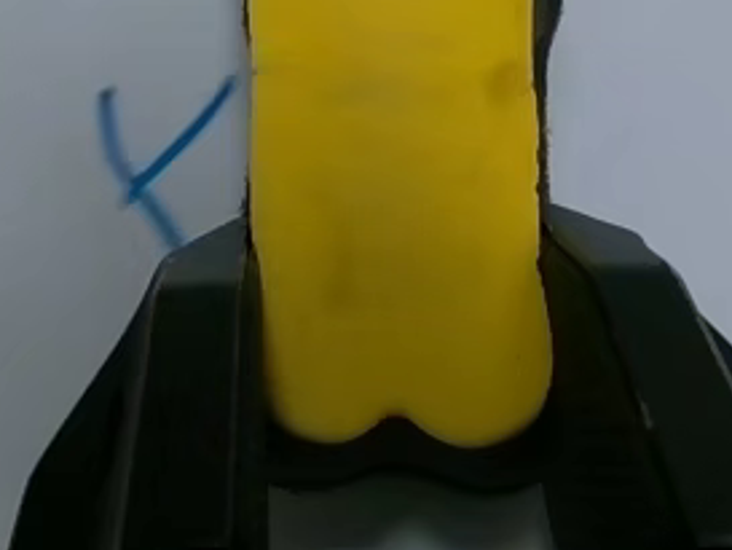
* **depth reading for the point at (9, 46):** 13.1 cm
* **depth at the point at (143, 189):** 12.2 cm
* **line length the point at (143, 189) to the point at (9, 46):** 2.9 cm
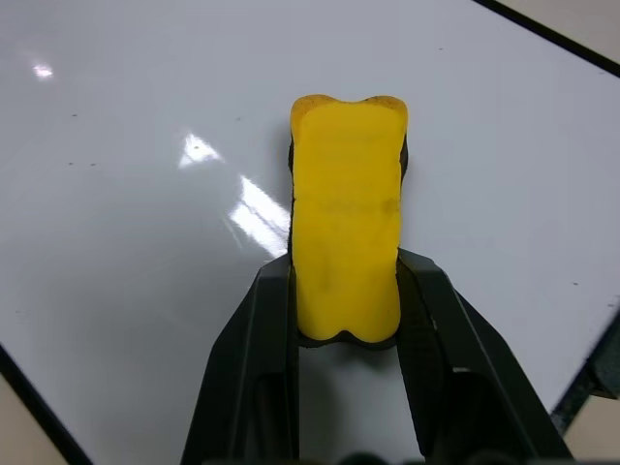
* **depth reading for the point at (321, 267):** 9.1 cm
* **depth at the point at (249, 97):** 13.1 cm
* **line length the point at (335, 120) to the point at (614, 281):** 9.1 cm
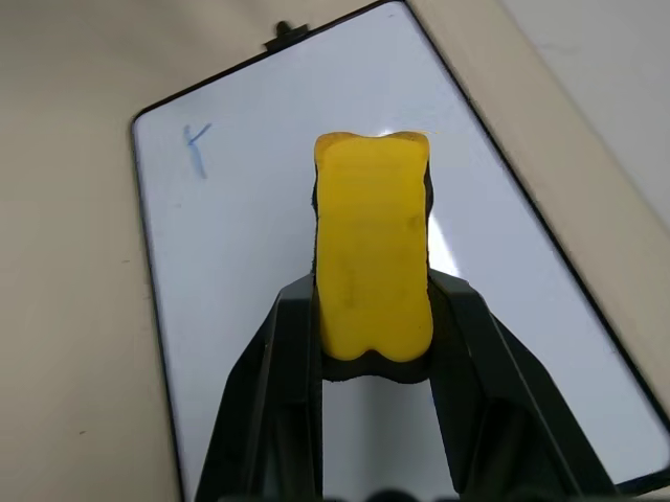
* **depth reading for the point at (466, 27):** 23.5 cm
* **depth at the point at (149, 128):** 26.7 cm
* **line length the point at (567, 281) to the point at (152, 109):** 26.5 cm
